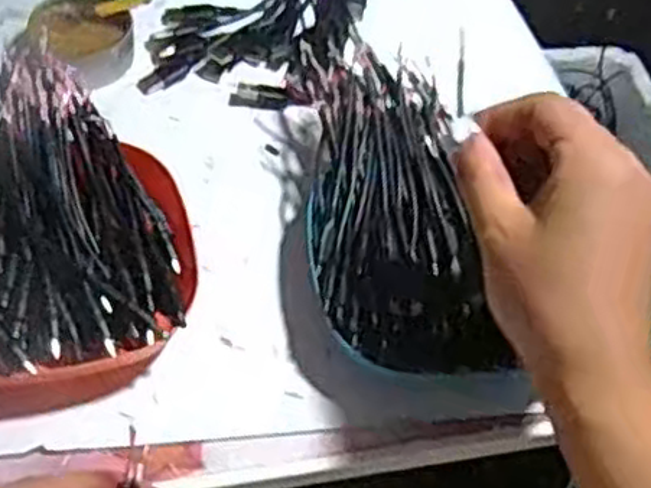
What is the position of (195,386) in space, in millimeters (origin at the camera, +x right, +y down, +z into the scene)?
(-64, 67, 458)

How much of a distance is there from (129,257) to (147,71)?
16.8 centimetres

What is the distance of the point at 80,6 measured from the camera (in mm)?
579

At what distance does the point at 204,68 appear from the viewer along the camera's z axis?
23.05 inches

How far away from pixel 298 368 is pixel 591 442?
0.166 metres

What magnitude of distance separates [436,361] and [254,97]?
209 millimetres

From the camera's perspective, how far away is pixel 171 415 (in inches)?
17.58

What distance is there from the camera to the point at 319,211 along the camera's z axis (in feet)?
1.603

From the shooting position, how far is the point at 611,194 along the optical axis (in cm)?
36.1

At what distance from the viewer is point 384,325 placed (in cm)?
45.8

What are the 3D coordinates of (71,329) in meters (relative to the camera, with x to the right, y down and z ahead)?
(-0.119, 0.040, 0.437)

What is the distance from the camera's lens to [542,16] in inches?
41.27

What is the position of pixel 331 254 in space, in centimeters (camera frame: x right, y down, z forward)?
(0.1, 0.5, 47.3)

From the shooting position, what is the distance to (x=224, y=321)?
48.5cm

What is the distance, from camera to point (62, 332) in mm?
436

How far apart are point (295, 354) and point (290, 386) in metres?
0.017

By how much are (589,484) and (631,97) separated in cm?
78.7

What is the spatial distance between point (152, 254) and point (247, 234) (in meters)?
0.063
